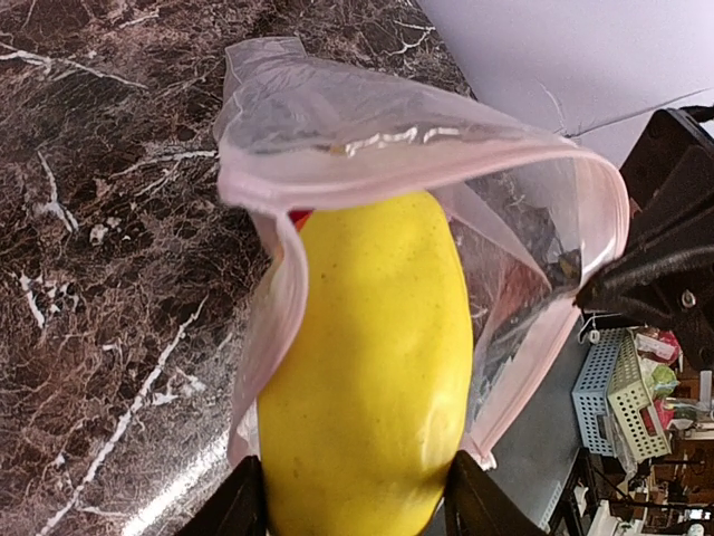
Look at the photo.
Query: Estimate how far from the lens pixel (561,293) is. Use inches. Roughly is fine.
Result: 4 in from the camera.
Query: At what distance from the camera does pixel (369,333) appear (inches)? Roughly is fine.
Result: 3 in from the camera.
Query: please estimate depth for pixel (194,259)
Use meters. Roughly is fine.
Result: It's about 0.28 m away.
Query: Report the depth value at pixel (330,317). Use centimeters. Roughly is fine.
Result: It's 8 cm away.
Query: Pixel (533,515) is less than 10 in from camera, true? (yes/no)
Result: no
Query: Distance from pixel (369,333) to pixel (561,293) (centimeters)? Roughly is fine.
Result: The distance is about 7 cm.
